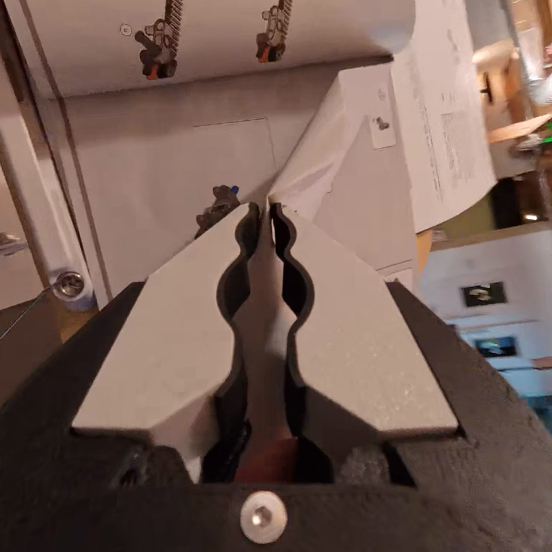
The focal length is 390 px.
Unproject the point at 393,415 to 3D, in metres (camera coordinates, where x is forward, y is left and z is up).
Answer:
(0.068, -0.019, -0.023)

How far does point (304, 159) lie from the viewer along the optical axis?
17.9 cm

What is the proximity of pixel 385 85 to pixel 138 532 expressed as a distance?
0.819ft

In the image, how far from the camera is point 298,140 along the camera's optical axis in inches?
8.40

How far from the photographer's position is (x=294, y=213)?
122 millimetres

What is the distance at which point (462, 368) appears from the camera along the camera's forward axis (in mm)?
77

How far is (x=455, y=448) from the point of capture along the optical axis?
64mm

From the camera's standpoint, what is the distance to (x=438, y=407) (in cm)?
7.0

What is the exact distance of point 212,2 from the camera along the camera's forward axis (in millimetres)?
166

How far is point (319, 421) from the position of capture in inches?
2.87

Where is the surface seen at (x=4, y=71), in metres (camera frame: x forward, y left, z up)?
(0.150, 0.109, 0.083)

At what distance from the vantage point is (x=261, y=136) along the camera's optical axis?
0.672 feet

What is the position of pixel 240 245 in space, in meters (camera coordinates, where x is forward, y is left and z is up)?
(0.107, 0.010, 0.009)
